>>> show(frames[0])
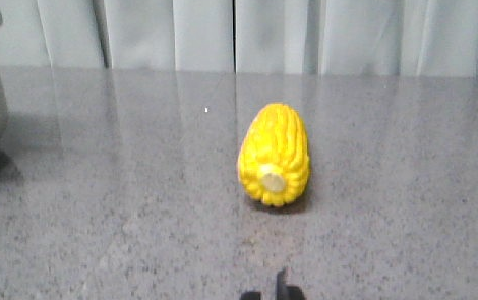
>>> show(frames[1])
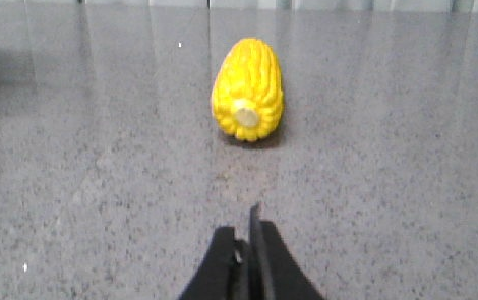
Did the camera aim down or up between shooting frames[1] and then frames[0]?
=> up
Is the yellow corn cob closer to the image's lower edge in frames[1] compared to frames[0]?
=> no
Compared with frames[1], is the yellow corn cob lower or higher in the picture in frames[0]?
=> lower
